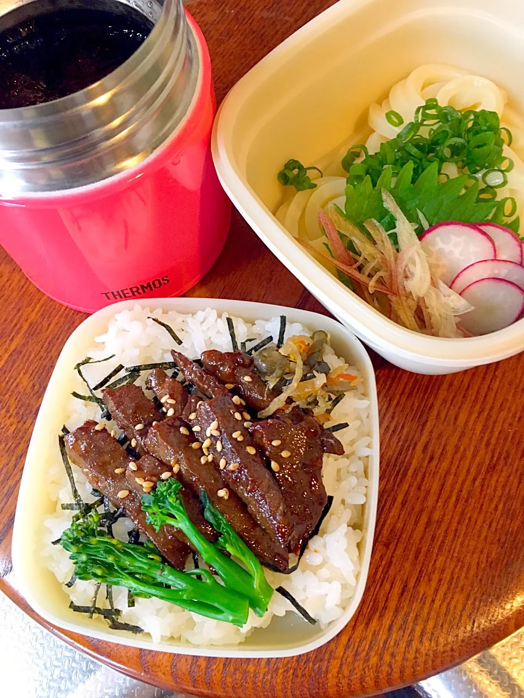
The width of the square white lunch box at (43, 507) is 13.6 centimeters.
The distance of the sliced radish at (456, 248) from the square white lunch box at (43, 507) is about 18.9 centimeters.
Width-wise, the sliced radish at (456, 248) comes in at 2.7 centimeters.
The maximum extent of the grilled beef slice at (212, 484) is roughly 6.7 centimeters.
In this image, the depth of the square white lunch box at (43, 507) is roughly 28.4 centimeters.
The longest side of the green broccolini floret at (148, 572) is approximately 6.6 centimeters.
